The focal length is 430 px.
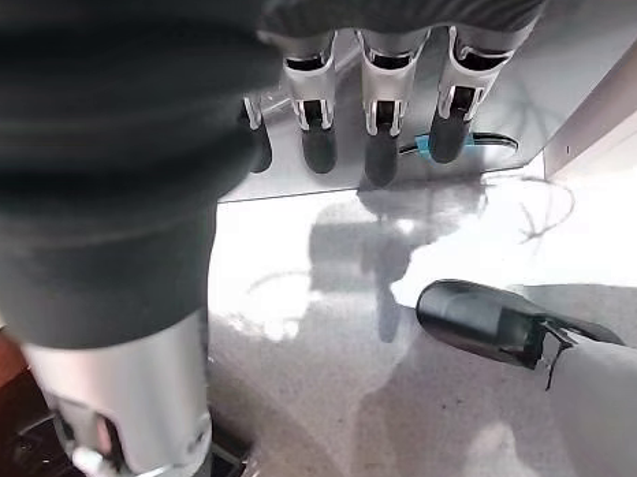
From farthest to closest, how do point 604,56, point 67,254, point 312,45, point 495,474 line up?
point 495,474, point 604,56, point 312,45, point 67,254

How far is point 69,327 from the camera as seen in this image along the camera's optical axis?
0.210 feet

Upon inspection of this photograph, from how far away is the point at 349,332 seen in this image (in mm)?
518

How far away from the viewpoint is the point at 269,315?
538mm

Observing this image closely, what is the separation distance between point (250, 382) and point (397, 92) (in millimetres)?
453

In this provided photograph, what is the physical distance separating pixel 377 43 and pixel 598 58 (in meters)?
0.123

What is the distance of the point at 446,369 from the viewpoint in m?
0.493

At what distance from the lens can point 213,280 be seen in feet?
1.845

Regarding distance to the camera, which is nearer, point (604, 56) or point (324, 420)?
point (604, 56)

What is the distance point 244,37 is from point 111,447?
0.071 m

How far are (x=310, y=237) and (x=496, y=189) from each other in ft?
0.746

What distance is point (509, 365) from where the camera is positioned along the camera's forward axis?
481 millimetres

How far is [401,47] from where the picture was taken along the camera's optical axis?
0.129m

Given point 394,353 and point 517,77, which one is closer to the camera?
point 517,77

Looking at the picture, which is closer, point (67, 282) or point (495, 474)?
point (67, 282)

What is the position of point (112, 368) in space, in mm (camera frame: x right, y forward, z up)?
(-33, 69, -21)

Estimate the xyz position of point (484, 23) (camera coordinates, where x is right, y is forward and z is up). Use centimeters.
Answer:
(3.0, 8.1, 3.8)

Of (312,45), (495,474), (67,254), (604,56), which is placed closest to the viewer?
(67,254)

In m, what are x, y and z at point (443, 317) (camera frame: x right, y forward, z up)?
(0.142, 0.479, -0.090)

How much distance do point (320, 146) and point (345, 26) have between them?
103 mm

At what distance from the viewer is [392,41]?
12.5 centimetres

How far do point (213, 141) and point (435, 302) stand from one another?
0.459 meters

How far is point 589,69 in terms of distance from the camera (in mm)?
202
